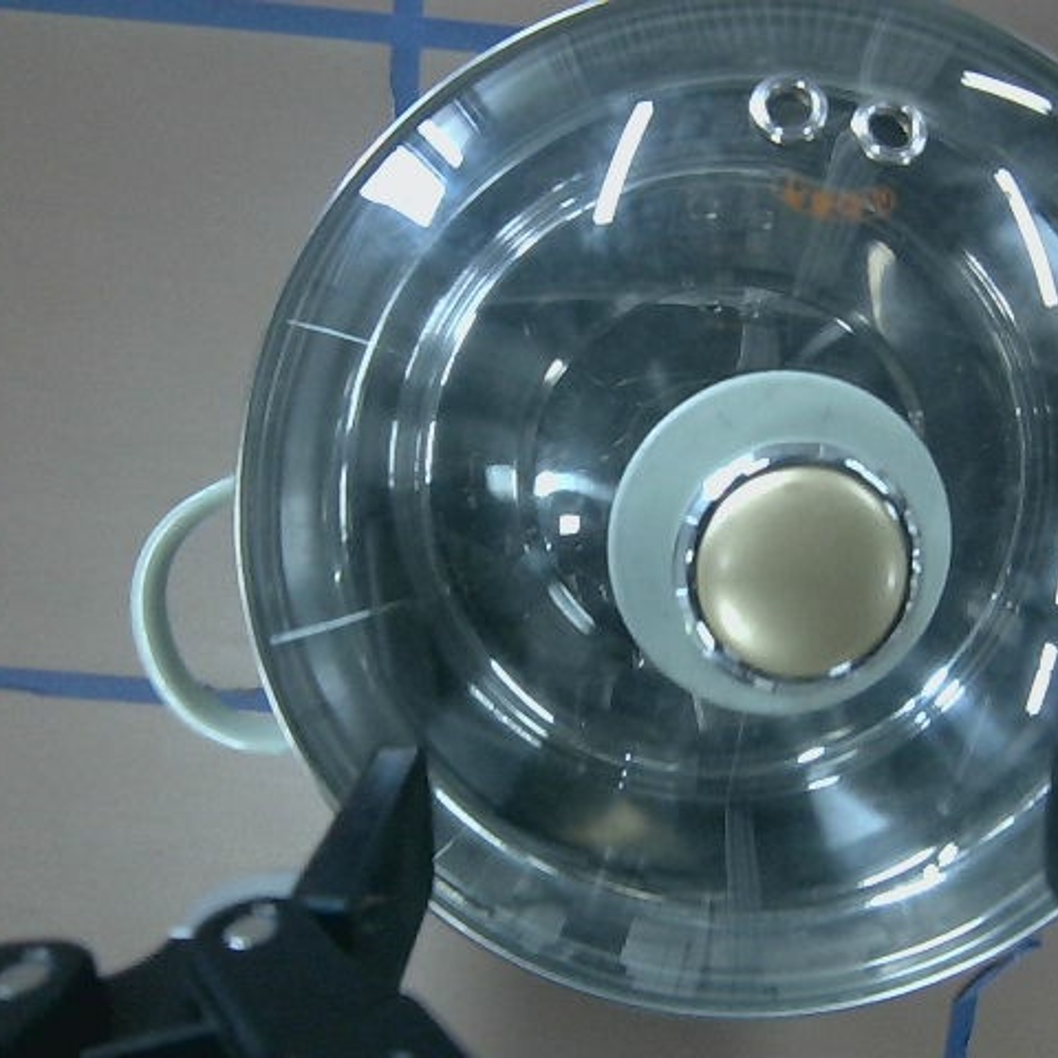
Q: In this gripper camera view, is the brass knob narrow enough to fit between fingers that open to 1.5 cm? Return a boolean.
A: False
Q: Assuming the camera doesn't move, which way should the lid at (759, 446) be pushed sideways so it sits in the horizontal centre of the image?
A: Left
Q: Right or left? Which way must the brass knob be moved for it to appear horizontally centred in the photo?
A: Left
